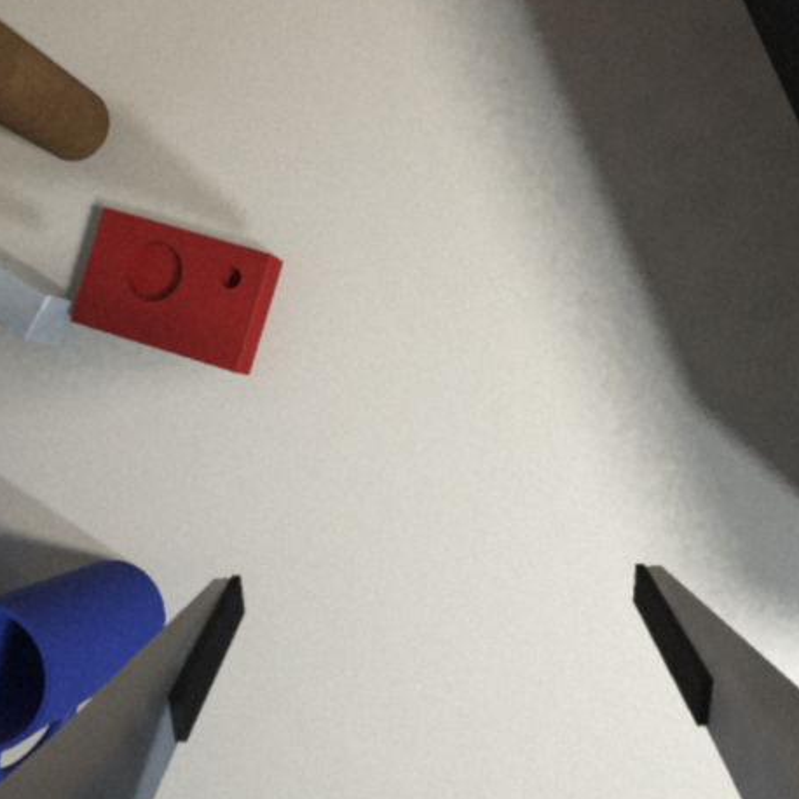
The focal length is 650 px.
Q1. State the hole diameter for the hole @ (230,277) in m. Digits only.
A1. 0.013

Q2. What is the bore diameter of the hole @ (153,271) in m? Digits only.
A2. 0.035

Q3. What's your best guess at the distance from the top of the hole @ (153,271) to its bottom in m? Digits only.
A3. 0.008

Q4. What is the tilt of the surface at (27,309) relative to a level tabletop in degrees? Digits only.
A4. 1

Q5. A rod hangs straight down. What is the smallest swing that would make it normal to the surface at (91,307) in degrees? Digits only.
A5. 0

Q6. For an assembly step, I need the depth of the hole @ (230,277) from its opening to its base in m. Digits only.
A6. 0.011

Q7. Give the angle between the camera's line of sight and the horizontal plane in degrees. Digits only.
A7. 79

